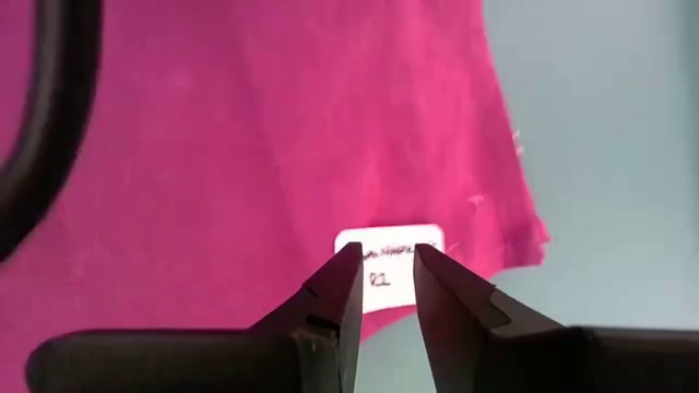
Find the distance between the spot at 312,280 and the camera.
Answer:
7.7cm
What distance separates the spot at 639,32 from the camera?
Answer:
25.9cm
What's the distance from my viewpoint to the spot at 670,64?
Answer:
26.9cm
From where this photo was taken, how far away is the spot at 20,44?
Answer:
12.9cm
